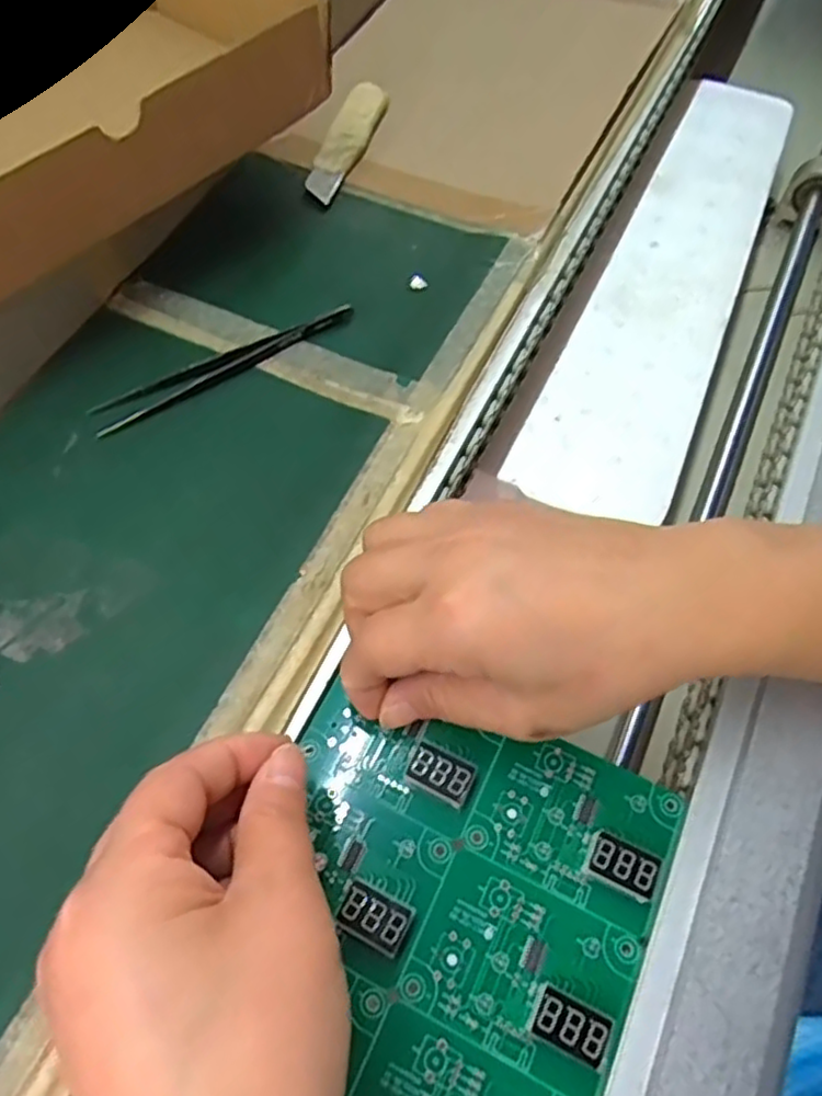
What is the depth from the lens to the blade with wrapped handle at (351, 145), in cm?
43.0
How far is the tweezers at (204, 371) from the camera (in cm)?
35.0
